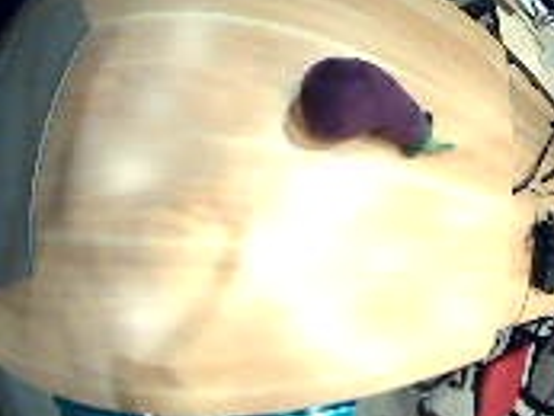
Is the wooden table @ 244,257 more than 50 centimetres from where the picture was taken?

No

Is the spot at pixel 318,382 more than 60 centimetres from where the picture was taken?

No

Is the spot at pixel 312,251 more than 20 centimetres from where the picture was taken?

Yes

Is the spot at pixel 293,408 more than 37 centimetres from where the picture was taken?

No

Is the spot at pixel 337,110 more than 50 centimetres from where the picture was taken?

No

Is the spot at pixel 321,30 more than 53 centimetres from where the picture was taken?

No

